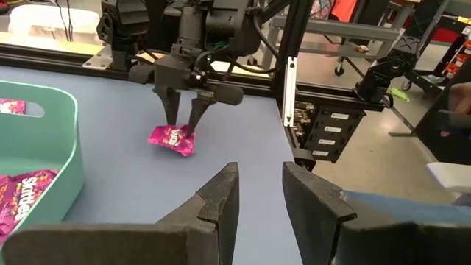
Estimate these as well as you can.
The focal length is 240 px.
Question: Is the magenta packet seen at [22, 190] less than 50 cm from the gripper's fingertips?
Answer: yes

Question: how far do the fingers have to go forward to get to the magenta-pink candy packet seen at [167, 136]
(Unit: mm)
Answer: Roughly 274 mm ahead of the tips.

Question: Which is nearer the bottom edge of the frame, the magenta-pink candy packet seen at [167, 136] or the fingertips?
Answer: The fingertips are closer to the bottom edge than the magenta-pink candy packet seen at [167, 136].

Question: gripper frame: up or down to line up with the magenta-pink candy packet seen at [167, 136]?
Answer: Move the gripper down.

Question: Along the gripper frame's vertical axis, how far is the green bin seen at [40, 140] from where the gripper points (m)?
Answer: The up/down offset of the green bin seen at [40, 140] from the tool axis, in the tool frame, is 0.057 m down.

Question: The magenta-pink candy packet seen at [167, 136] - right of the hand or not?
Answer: no

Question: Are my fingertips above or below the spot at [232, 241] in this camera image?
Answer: In the camera image, the fingertips are above the spot at [232, 241].

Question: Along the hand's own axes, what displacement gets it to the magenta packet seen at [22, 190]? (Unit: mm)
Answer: It's 269 mm left, 104 mm down and 147 mm forward.

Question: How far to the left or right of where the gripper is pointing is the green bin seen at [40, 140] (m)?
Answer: Just about 0.267 m left.

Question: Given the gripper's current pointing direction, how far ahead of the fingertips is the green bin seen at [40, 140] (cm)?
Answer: Something like 18.8 cm.

